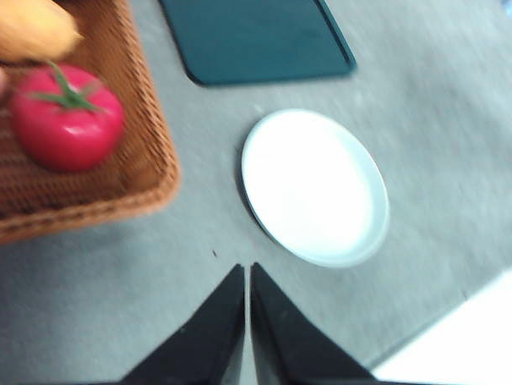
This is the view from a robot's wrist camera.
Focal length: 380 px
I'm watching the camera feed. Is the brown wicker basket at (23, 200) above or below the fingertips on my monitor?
The brown wicker basket at (23, 200) appears above the fingertips in the photo.
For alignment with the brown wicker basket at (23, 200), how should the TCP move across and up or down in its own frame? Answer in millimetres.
Move 179 millimetres to the left and 50 millimetres down.
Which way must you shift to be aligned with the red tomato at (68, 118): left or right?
left
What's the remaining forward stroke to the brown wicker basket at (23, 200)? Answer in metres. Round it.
Around 0.18 metres forward.
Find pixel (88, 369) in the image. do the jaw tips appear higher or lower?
In the image, the jaw tips appear higher than pixel (88, 369).
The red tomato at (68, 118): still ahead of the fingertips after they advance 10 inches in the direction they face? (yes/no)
No.
